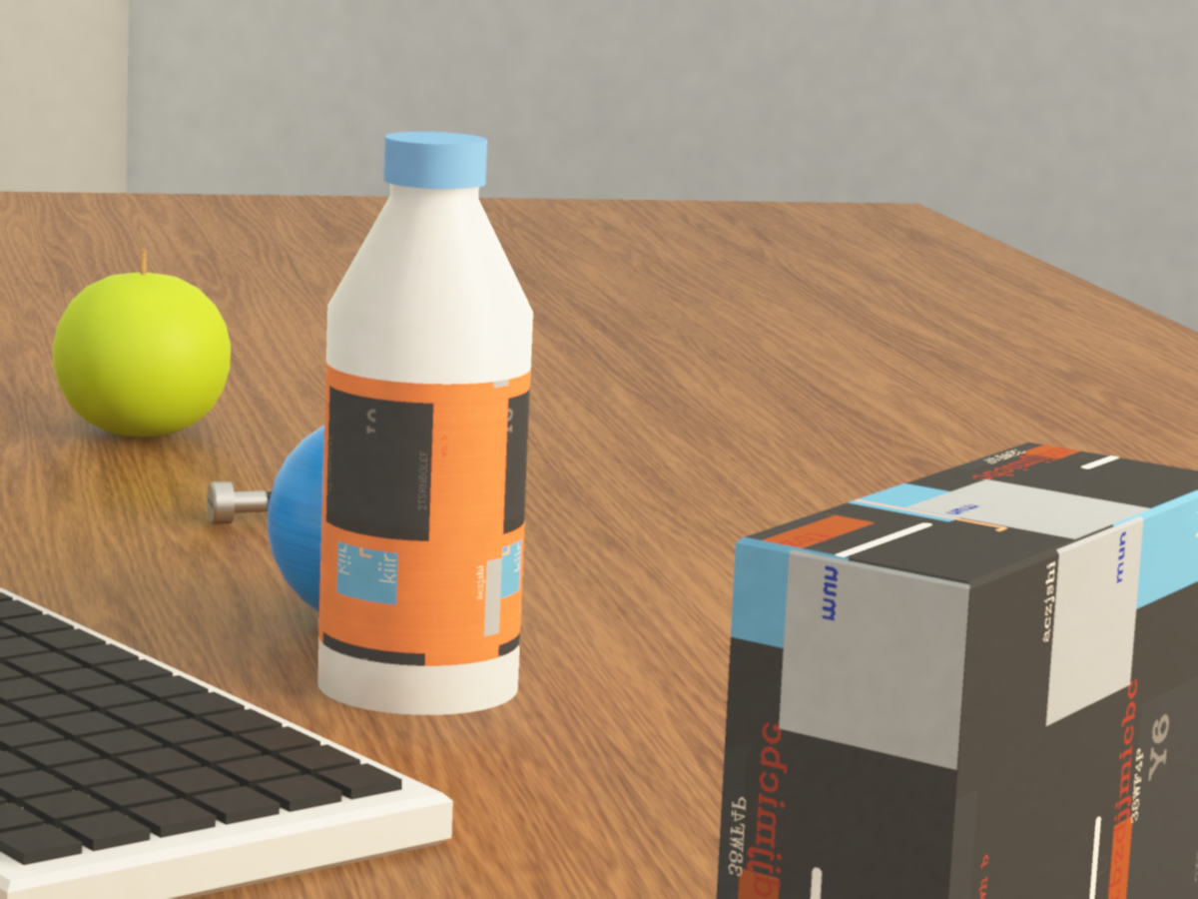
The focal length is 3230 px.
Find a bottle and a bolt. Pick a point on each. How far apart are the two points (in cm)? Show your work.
Bottle: at (425, 448), depth ≈ 94.0 cm
Bolt: at (233, 501), depth ≈ 117.1 cm
Gap across the image ≈ 8.4 cm
Depth gap = 117.1 - 94.0 = 23.1 cm
Straight-line distance = sqrt(gap across the image^2 + depth gap^2) = sqrt(8.4^2 + 23.1^2) = 24.6 cm
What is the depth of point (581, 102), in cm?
405.2
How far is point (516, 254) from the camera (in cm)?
183.2
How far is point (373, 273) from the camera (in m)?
0.943
